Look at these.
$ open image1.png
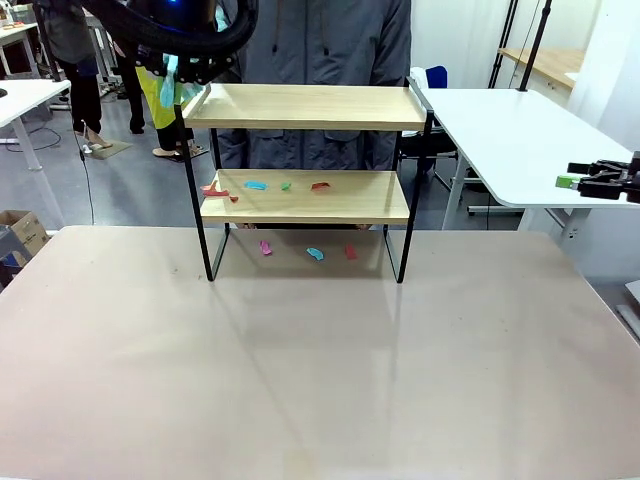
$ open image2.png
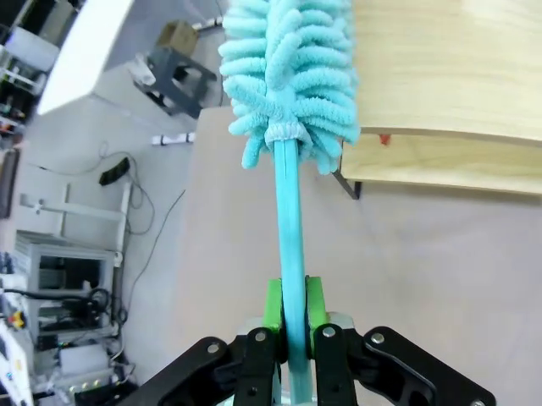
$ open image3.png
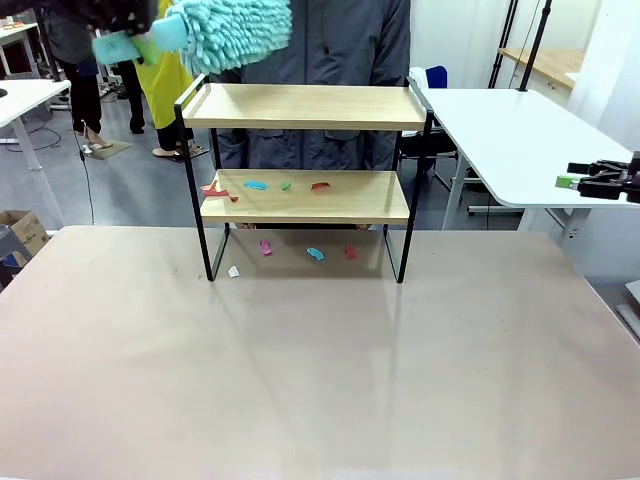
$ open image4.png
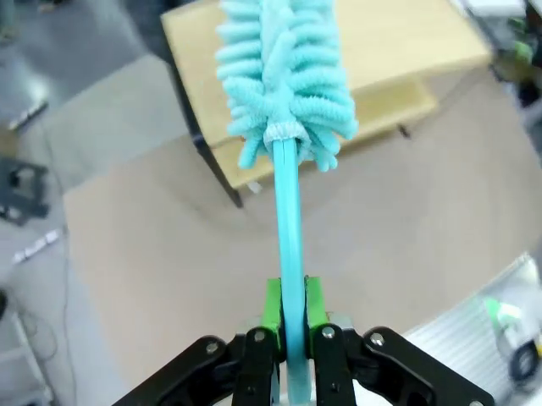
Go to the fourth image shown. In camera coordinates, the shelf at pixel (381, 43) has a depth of 11.8 inches.
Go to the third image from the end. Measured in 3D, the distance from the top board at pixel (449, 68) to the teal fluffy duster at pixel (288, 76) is 6.7 inches.
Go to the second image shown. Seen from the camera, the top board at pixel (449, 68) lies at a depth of 7.9 inches.
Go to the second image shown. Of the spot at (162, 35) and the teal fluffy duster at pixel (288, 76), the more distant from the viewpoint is the spot at (162, 35).
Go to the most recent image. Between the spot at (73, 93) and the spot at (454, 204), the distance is 84.0 inches.
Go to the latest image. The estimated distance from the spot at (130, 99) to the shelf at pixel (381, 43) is 66.2 inches.
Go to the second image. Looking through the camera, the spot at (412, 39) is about 8.5 inches away.
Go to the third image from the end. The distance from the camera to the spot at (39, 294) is 51.0 inches.
